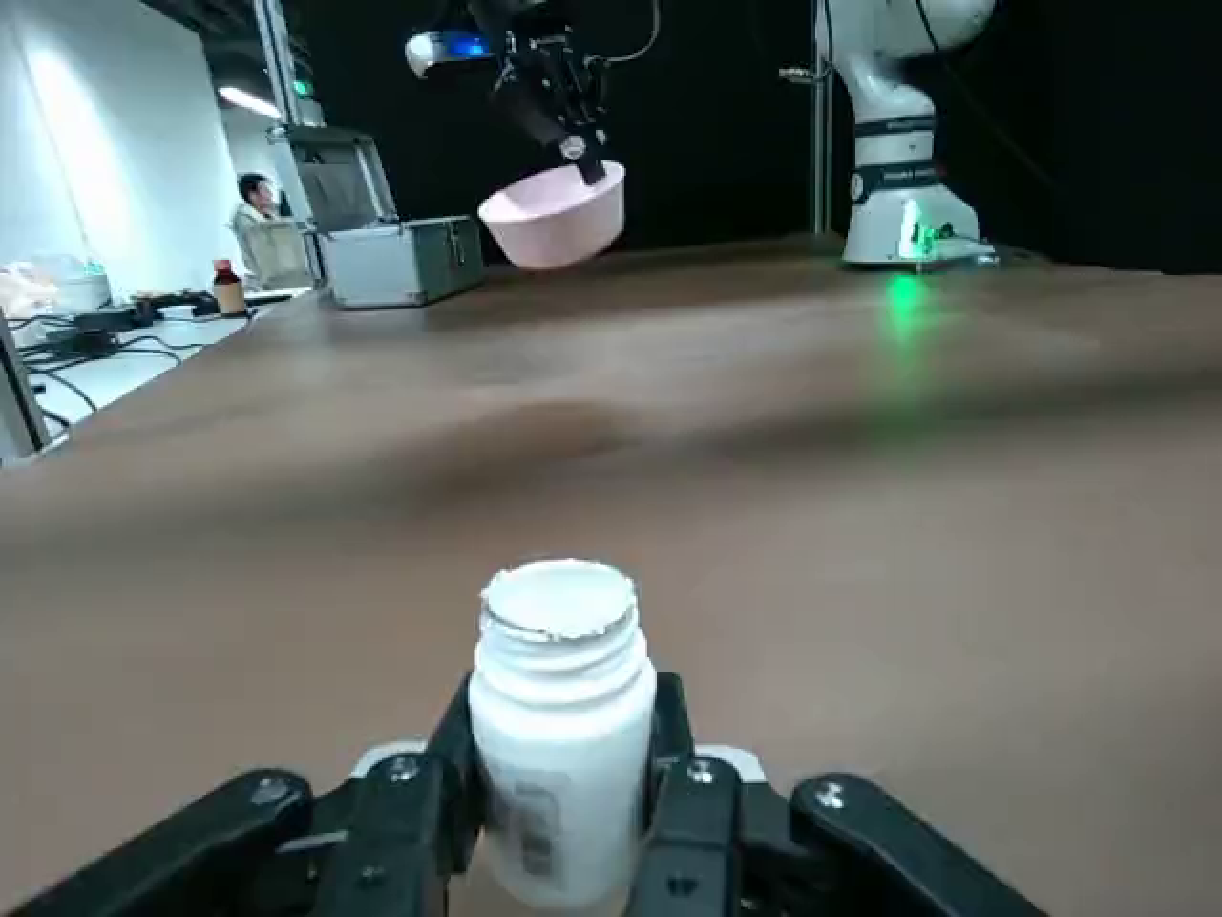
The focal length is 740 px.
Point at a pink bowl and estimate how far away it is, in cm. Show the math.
Position in the image: (548, 220)
Edges: (494, 238), (623, 196)
Apparent span = sqrt((623 - 494)^2 + (238 - 196)^2) = 136 px
Actual span ≈ 9.6 cm
Distance = focal length * actual span / apparent span = 740 * 9.6 / 136 = 52.2 cm
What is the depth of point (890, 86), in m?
1.039
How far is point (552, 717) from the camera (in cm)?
11.6
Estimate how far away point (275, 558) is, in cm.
36.7
